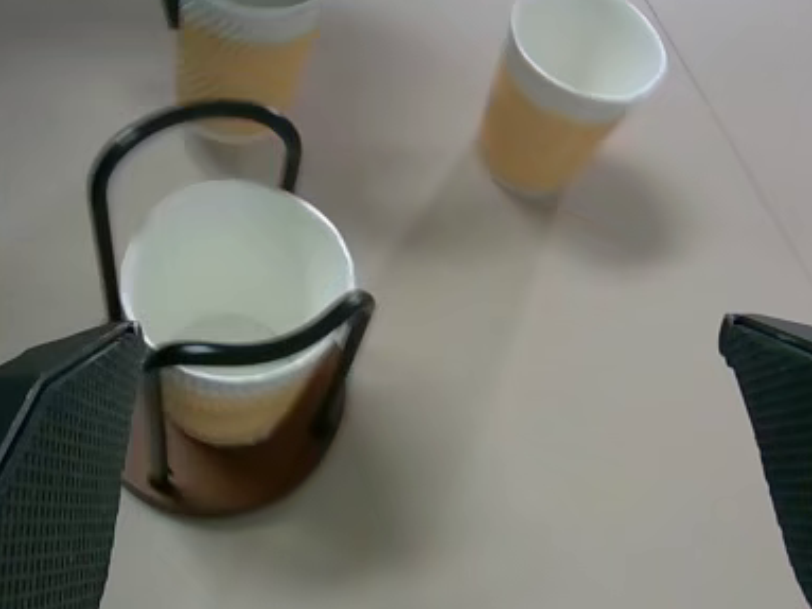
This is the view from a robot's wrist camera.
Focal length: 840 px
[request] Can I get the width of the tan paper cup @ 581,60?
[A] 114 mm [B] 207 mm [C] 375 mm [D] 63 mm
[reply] [D] 63 mm
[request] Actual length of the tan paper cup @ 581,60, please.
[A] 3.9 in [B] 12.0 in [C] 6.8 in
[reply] [A] 3.9 in
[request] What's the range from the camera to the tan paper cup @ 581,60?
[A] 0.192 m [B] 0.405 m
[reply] [B] 0.405 m
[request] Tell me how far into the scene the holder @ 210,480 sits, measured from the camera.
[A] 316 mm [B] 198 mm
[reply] [A] 316 mm
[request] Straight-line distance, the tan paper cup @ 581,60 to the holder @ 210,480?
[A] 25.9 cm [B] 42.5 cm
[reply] [A] 25.9 cm
